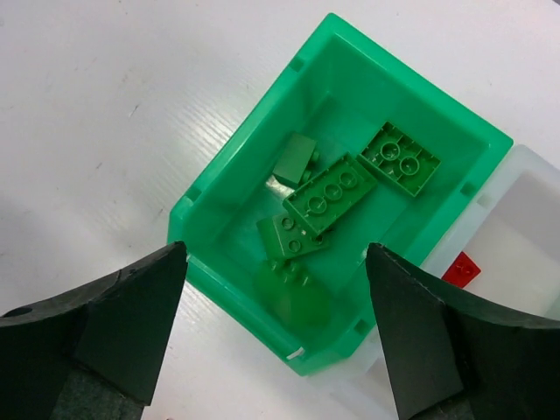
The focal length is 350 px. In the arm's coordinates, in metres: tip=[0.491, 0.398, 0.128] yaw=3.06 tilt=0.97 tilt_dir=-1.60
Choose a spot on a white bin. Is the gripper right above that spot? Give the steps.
White bin: at (516, 219)
Going straight down, the gripper lands at: (290, 247)
Gap right in the picture: about 0.155 m
Gap up in the picture: about 0.020 m
Picture right, in the arm's axes = (cos(yaw), sin(yaw)) = (cos(3.06), sin(3.06)) = (-0.997, 0.082)
Picture up, in the arm's axes = (-sin(yaw), cos(yaw)) = (-0.082, -0.997)
Move = gap right * picture right + gap up * picture up = 0.155 * (-0.997, 0.082) + 0.020 * (-0.082, -0.997) = (-0.156, -0.007) m
Target = tip + move = (0.491, 0.398) + (-0.156, -0.007) = (0.335, 0.391) m
Distance to move = sqrt((-0.156)^2 + (-0.007)^2) = 0.156 m
Lined up (within 0.02 m)? 0.156 >= 0.02, so no
